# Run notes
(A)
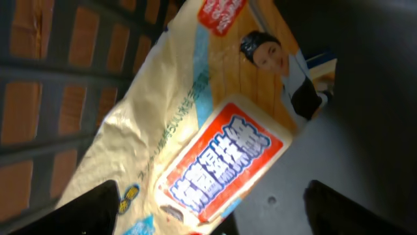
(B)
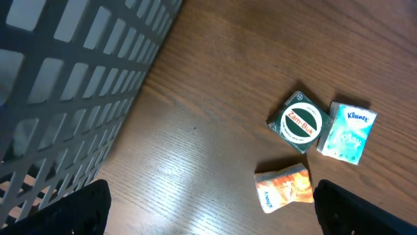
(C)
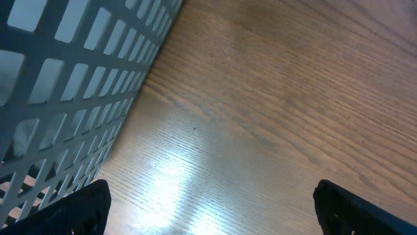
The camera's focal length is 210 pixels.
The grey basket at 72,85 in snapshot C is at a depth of 5.3 inches.
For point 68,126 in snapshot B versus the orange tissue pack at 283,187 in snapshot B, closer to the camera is point 68,126 in snapshot B.
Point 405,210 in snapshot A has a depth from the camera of 6.4 inches.
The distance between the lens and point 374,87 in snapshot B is 11.8 inches.
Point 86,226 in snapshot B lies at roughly 3.4 inches from the camera.
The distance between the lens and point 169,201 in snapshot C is 13.4 inches.
